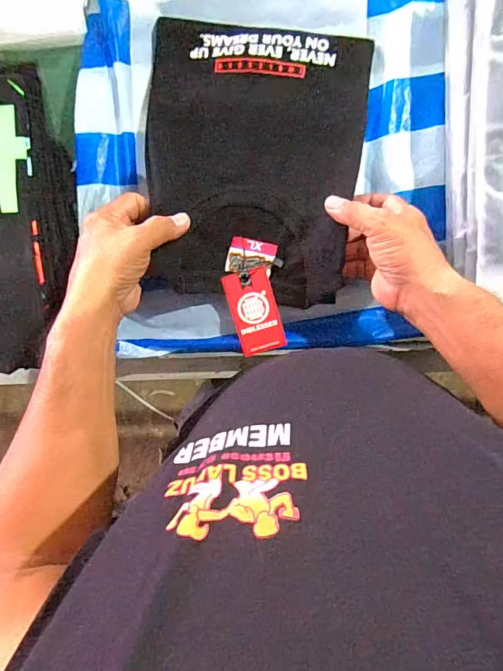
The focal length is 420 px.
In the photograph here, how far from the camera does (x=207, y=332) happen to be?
1.563 ft

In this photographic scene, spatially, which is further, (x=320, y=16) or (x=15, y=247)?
(x=320, y=16)

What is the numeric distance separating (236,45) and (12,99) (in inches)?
8.94

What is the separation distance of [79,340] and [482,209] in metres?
0.392

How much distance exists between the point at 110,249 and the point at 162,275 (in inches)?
3.96

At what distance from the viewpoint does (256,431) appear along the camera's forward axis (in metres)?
0.265

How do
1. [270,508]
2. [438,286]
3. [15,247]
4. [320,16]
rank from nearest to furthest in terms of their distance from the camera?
[270,508]
[438,286]
[15,247]
[320,16]

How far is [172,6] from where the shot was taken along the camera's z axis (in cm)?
43.7

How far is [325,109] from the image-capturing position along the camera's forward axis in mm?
432

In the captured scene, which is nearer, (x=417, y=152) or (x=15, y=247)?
(x=15, y=247)

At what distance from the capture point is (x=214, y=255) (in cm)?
45.6

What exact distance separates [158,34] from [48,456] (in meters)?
0.432

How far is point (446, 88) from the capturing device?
1.454 feet

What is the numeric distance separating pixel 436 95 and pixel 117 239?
0.366 meters

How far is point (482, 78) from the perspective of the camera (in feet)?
1.333

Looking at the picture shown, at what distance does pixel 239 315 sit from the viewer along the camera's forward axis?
455 millimetres

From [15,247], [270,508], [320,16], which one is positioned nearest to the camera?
[270,508]

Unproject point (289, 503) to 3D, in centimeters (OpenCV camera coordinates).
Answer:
(1.9, 8.3, 20.6)

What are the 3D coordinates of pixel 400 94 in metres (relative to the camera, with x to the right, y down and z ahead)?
(0.157, -0.252, 0.443)

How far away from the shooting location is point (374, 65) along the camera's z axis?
0.446 meters

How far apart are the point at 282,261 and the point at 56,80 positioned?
0.313 m

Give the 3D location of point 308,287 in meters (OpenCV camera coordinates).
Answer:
(0.059, -0.050, 0.431)

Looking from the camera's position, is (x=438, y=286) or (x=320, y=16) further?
(x=320, y=16)
